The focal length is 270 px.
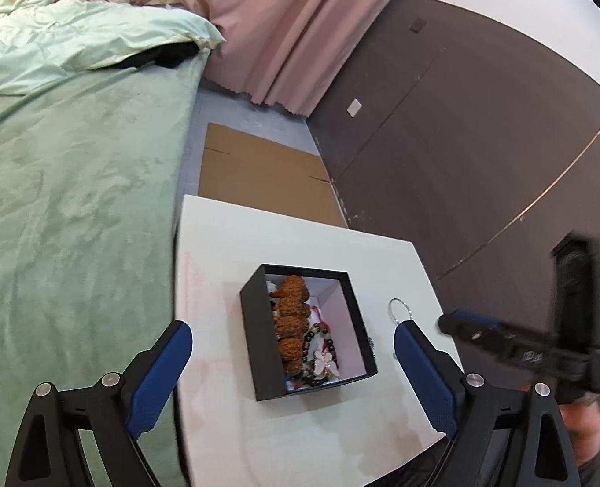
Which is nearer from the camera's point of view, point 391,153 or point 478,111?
point 478,111

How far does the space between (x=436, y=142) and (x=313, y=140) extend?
3.047 feet

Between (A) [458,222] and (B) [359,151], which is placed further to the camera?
(B) [359,151]

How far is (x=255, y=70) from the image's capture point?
1.353m

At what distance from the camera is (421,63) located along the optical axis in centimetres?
93.1

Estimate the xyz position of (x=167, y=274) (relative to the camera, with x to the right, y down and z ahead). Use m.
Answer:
(-0.133, 0.031, 0.248)

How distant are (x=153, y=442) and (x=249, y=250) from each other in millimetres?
230

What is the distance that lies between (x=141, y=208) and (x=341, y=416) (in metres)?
0.318

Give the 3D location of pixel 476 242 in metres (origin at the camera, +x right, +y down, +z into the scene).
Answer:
(0.543, -0.005, 0.705)

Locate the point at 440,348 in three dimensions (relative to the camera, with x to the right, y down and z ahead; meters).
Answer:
(0.233, 0.172, 0.381)

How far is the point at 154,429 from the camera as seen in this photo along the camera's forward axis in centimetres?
15.5

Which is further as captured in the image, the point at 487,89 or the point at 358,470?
the point at 487,89

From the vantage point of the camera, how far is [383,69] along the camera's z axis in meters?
1.148

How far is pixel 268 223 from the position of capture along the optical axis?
35.8 centimetres

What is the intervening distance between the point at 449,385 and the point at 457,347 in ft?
2.673

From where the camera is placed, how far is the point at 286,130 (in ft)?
5.166

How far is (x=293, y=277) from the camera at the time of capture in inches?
9.65

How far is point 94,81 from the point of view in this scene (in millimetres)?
341

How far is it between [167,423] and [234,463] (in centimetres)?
6.5

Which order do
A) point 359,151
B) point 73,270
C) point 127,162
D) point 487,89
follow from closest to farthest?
point 73,270 < point 127,162 < point 487,89 < point 359,151

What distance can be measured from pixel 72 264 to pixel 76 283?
0.021 m

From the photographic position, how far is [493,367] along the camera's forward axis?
22.47 inches

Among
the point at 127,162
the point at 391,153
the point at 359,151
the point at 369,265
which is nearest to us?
the point at 127,162
